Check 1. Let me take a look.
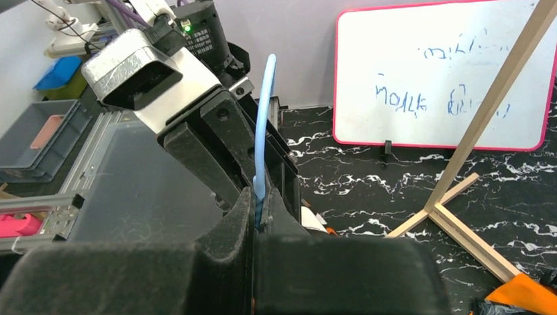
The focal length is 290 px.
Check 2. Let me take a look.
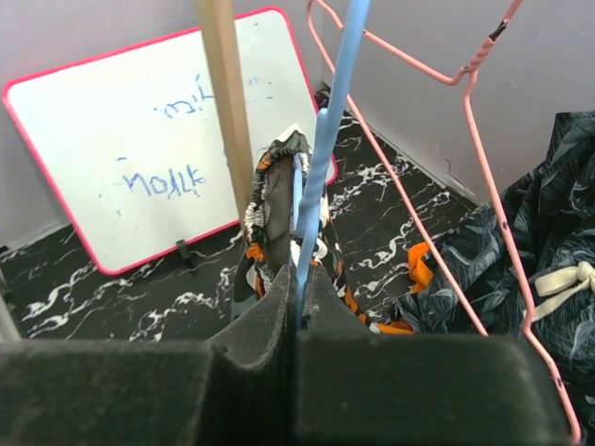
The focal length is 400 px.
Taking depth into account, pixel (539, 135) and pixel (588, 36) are 15.3 centimeters apart.
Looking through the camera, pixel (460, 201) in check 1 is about 58.8 centimeters away.
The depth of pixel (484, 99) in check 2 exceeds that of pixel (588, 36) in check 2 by 16.2 centimeters.
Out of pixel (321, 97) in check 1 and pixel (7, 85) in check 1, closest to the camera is pixel (321, 97) in check 1.
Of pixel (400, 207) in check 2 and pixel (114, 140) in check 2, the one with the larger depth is pixel (400, 207) in check 2.
